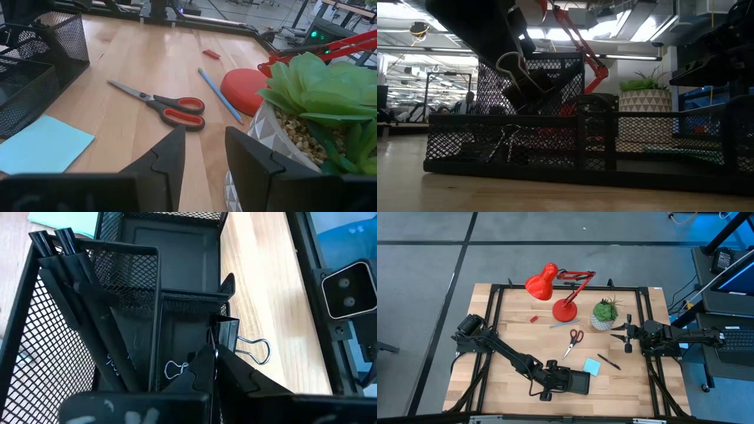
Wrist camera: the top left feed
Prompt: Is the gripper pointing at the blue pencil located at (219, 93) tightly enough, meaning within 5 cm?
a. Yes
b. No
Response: b. No

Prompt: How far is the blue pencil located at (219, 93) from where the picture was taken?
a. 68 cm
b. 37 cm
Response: b. 37 cm

